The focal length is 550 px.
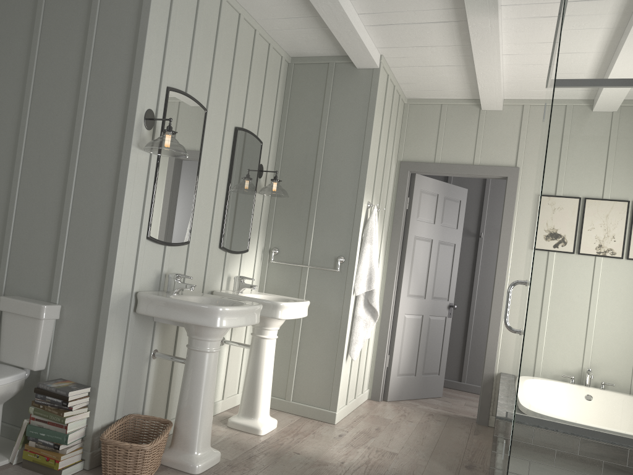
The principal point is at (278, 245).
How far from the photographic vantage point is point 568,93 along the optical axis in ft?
6.31

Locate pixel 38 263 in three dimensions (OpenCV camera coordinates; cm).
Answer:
(-130, 10, 296)

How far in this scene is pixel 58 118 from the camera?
298cm

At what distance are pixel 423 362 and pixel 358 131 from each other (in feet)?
7.92

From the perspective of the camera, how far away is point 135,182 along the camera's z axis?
2825mm

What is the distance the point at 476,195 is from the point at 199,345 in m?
4.16

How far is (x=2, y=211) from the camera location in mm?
3095

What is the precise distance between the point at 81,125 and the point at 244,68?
1.31 meters

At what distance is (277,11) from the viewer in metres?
3.60

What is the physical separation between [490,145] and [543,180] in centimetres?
301

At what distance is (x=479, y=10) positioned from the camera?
9.98 ft

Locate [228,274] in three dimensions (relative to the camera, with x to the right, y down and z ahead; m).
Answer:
(-0.35, 0.20, 3.87)

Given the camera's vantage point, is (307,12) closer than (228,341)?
Yes

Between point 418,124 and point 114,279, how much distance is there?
3.34 m

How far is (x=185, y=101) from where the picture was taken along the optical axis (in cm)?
312

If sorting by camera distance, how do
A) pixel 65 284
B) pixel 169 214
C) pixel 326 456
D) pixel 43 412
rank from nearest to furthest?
pixel 43 412, pixel 65 284, pixel 169 214, pixel 326 456

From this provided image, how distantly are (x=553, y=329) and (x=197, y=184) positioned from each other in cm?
215

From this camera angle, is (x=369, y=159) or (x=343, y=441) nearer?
(x=343, y=441)

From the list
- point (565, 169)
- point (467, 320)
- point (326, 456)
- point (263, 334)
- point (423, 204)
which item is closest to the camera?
point (565, 169)

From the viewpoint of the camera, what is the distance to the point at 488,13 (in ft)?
10.0

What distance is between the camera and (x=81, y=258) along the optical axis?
2.84 metres

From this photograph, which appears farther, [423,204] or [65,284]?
[423,204]

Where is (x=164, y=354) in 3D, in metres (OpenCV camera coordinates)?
(-0.65, 0.62, 3.10)
